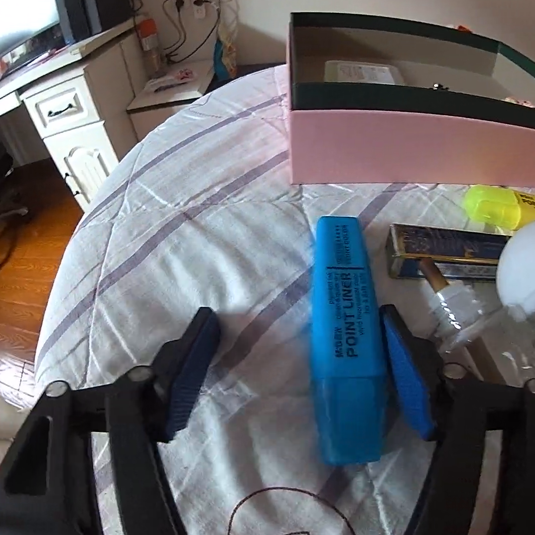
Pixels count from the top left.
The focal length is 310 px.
### Is the desk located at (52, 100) nearer to the camera than the pink open box, or the other way round?
the pink open box

